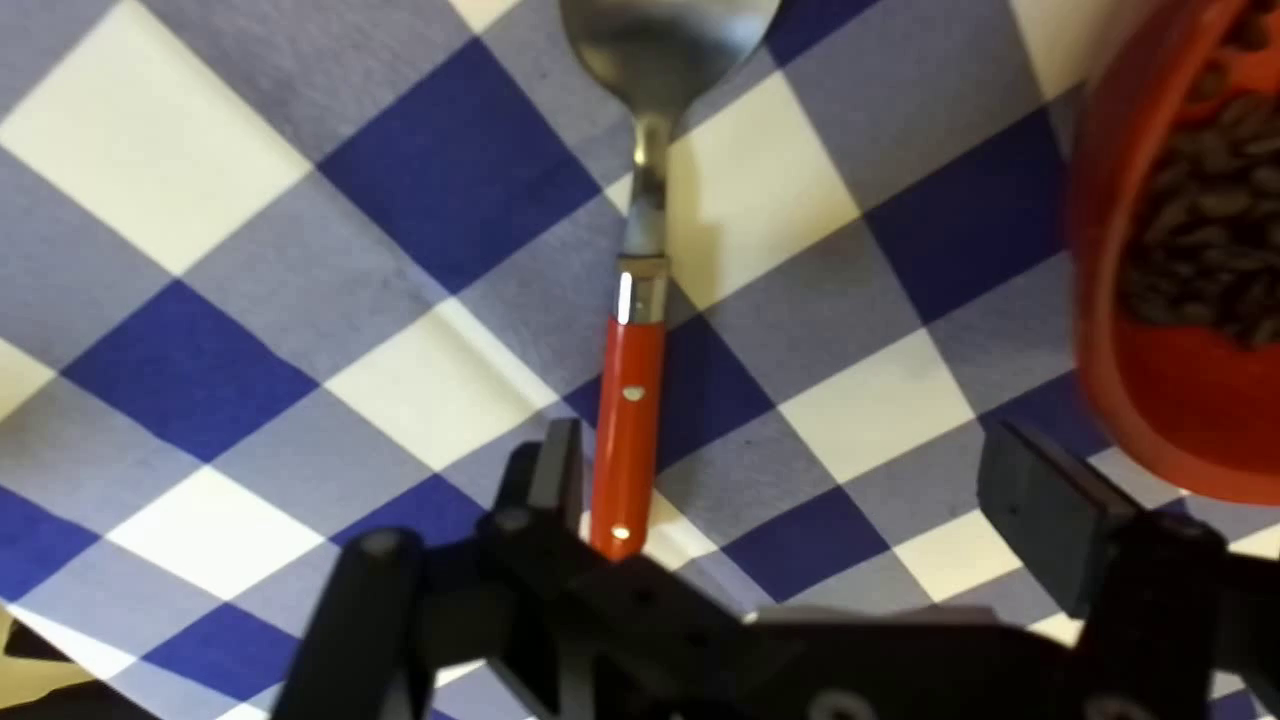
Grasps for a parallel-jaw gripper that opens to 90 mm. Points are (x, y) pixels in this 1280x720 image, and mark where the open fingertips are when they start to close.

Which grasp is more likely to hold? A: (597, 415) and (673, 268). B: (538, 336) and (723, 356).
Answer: B

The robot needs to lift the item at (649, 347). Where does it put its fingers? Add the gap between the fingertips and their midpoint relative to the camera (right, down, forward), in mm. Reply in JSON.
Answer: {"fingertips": [[557, 345], [703, 344]], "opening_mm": 37, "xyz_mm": [-2, -4, 186]}

